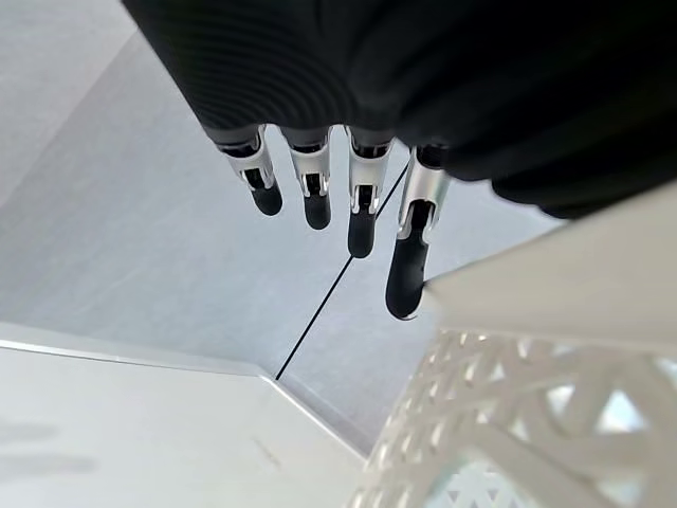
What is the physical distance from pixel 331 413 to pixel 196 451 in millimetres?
287

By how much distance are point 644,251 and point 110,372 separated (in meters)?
0.31

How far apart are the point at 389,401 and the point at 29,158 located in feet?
3.81

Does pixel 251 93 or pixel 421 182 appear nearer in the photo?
pixel 251 93

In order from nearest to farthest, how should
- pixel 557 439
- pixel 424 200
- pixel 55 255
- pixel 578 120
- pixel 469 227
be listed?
pixel 578 120, pixel 557 439, pixel 424 200, pixel 469 227, pixel 55 255

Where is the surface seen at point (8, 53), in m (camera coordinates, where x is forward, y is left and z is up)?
(0.782, 0.818, 0.533)

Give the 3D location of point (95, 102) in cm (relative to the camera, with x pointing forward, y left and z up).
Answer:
(90.7, 68.4, 46.7)

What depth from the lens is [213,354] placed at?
556 millimetres

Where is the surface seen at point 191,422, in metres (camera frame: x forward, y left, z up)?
(0.248, 0.115, -0.112)

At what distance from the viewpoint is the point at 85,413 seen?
0.19 meters

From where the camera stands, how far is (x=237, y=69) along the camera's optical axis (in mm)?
61

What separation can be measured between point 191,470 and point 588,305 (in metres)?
0.23

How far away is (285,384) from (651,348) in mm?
469

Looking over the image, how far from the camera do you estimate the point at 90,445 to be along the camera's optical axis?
0.558 feet

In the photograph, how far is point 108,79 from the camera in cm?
93.2

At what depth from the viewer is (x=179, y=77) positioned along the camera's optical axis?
6.6cm

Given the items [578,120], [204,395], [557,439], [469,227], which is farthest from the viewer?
[469,227]

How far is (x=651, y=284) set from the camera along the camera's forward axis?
3.89 inches

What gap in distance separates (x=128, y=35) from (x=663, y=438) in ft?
4.41

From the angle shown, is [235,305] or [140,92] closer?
[235,305]

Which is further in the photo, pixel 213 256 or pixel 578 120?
pixel 213 256

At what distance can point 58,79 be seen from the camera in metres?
0.89

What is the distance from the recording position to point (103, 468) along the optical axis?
161mm
